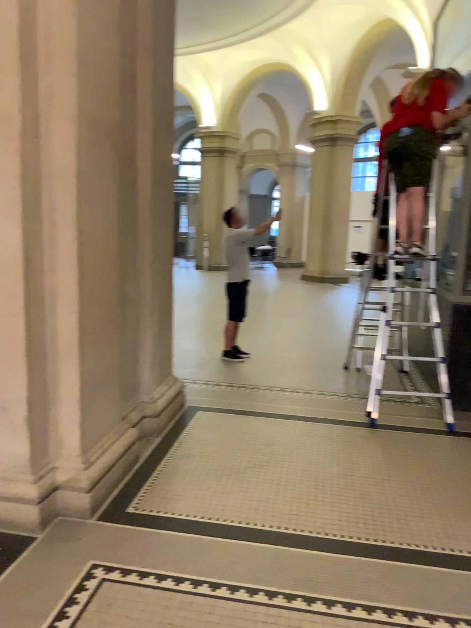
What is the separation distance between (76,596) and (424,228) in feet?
12.1

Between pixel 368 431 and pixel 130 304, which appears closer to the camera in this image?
pixel 130 304

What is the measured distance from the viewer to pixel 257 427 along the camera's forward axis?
157 inches

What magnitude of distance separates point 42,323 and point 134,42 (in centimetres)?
195

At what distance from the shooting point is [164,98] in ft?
12.1

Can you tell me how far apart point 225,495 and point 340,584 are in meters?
0.87

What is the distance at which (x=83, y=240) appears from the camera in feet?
8.62

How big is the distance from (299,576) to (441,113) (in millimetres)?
3492

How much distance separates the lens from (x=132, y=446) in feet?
10.8

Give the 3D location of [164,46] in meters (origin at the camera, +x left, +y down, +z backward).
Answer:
(0.51, -1.87, -3.67)

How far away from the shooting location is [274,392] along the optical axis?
4.77 metres

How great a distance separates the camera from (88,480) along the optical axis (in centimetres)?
269

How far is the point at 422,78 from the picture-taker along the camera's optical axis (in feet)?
13.4

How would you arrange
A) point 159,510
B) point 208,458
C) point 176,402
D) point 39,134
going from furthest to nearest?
point 176,402 → point 208,458 → point 159,510 → point 39,134

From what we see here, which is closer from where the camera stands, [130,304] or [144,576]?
[144,576]

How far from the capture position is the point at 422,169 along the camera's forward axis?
4.21 meters

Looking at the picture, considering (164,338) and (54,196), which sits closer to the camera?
(54,196)

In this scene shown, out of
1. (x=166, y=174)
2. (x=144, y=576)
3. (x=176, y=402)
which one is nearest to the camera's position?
(x=144, y=576)

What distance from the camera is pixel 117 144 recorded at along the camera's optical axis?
125 inches

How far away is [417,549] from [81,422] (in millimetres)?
1781

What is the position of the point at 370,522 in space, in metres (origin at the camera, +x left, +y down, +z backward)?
(-0.70, 1.10, -2.72)

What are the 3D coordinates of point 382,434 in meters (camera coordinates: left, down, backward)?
(-1.10, 0.92, -3.91)

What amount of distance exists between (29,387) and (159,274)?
1592 millimetres
